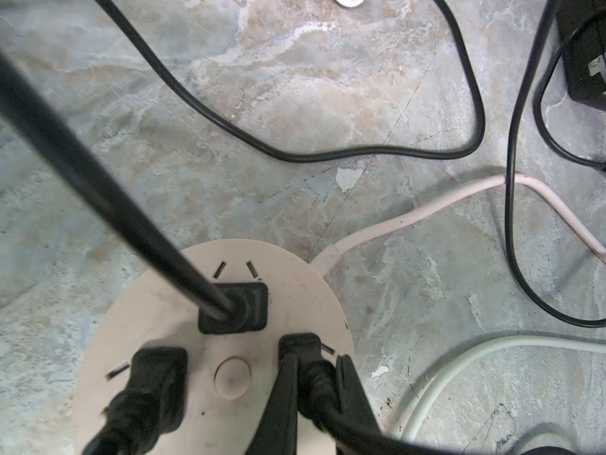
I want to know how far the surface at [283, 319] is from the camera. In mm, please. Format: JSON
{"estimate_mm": 113}
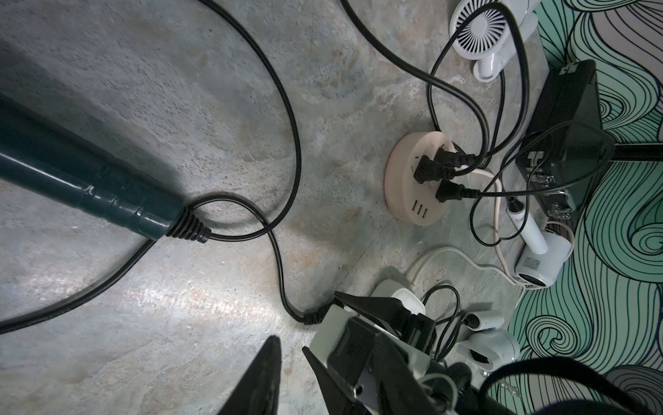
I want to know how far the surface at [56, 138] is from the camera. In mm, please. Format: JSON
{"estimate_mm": 115}
